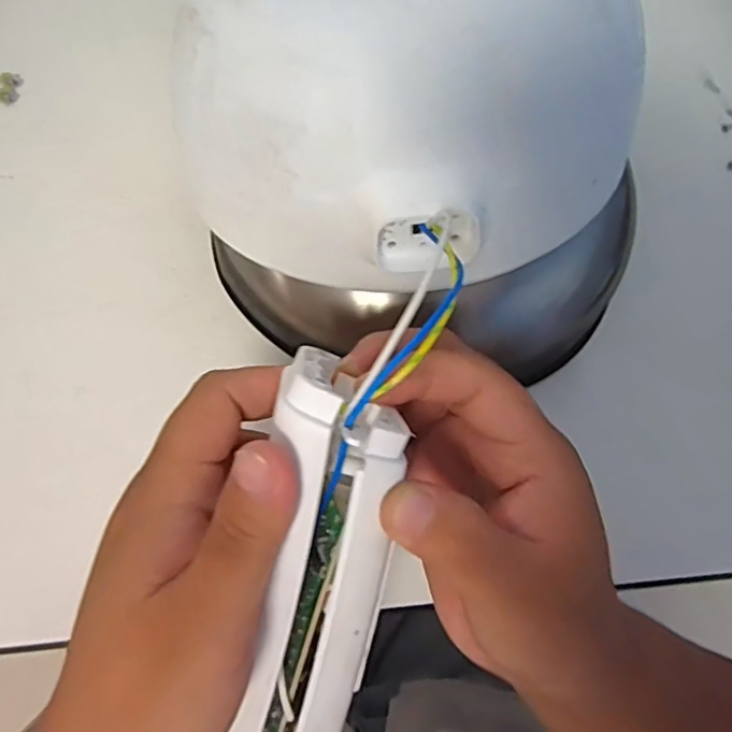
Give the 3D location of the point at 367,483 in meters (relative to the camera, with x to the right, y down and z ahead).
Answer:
(0.000, 0.031, 0.169)

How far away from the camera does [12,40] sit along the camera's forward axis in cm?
39.5

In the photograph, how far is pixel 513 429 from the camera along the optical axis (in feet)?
0.632

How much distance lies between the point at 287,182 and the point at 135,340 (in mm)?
151

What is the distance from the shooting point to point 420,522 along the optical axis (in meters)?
0.172

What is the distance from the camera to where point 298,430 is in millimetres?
164

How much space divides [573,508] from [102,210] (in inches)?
12.24

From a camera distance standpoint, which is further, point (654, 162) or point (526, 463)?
point (654, 162)

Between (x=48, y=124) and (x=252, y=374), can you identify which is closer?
(x=252, y=374)

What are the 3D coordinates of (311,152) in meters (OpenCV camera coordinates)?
(-0.022, -0.083, 0.224)

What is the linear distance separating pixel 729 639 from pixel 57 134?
132.0cm

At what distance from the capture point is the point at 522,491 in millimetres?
195

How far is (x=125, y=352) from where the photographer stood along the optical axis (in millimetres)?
329

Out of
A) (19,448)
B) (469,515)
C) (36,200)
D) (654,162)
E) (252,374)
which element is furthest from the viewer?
(654,162)

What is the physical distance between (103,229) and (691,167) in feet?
1.232

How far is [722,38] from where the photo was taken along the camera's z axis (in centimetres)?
43.2

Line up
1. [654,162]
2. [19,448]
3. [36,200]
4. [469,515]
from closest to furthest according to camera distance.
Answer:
[469,515]
[19,448]
[36,200]
[654,162]

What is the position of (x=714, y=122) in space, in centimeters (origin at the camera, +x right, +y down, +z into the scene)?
(22.9, -16.3, 40.4)

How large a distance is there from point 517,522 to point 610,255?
0.180 meters

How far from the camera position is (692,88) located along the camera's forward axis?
412mm

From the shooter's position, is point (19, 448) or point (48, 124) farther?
point (48, 124)

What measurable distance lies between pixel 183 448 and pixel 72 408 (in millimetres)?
171

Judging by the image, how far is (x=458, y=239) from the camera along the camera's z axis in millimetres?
246
